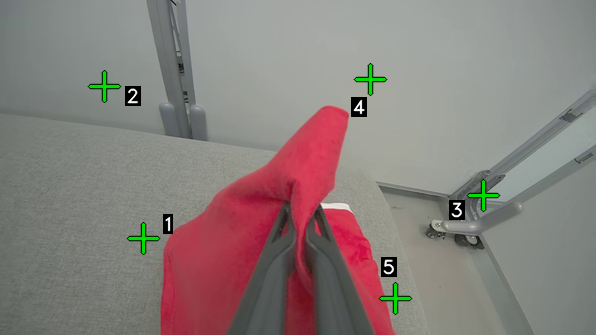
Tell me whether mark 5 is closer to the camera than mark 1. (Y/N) N
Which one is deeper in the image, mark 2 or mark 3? mark 3
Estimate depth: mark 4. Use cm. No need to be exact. 55
